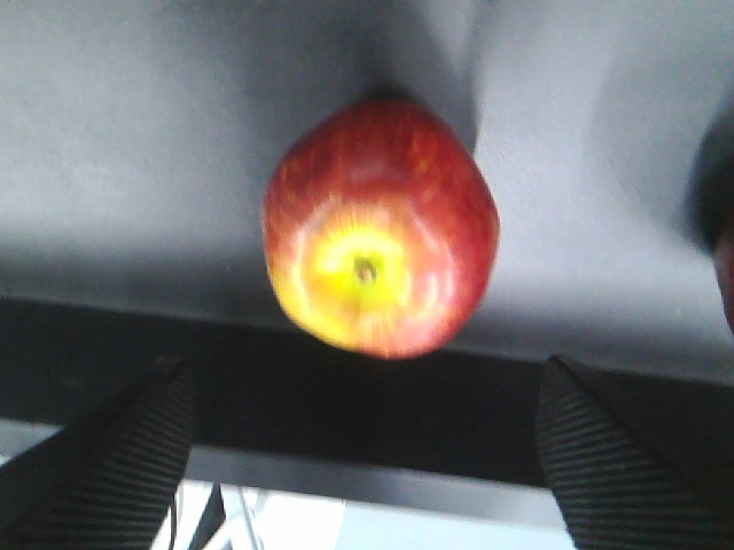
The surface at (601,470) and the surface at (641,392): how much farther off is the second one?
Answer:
154 millimeters
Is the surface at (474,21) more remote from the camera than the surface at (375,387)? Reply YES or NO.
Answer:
NO
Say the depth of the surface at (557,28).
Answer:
188 millimeters
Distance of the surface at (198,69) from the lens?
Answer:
211 millimeters
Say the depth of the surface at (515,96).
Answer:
202 millimeters
